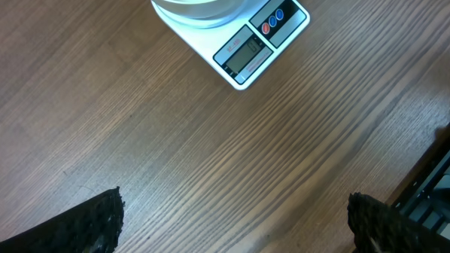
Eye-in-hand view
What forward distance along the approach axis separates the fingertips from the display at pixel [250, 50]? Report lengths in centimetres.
Roughly 26.9 cm
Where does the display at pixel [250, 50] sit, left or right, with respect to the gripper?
Right
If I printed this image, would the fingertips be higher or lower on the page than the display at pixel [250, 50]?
Lower
